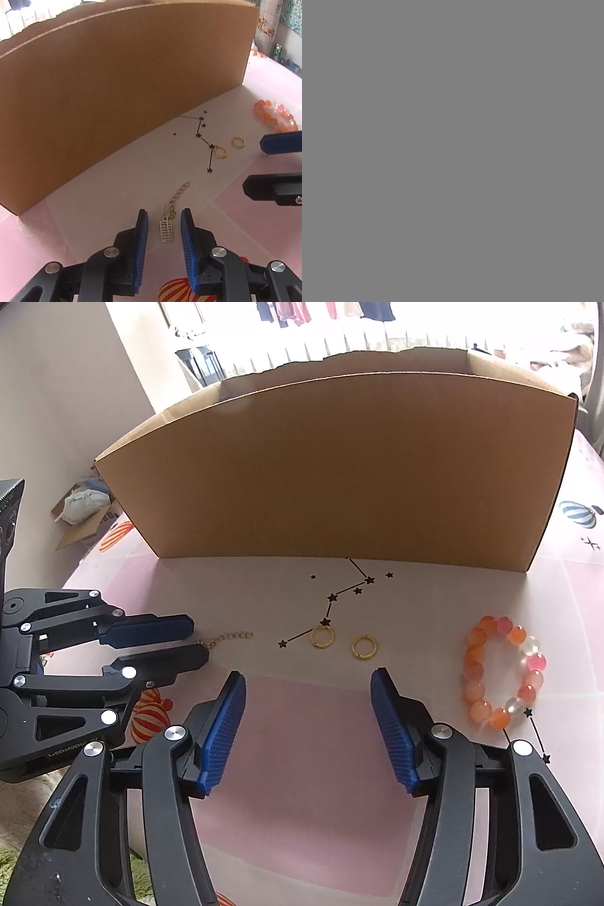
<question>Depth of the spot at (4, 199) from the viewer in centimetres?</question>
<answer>Along the camera's viewing axis, the spot at (4, 199) is 10.6 centimeters out.</answer>
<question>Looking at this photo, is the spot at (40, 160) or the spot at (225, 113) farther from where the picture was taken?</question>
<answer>Of the pair the spot at (40, 160) and the spot at (225, 113), the one farther out is the spot at (225, 113).</answer>
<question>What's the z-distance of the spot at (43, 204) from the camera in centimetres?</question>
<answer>From the viewpoint of this photo, the spot at (43, 204) is 12.9 centimeters away.</answer>
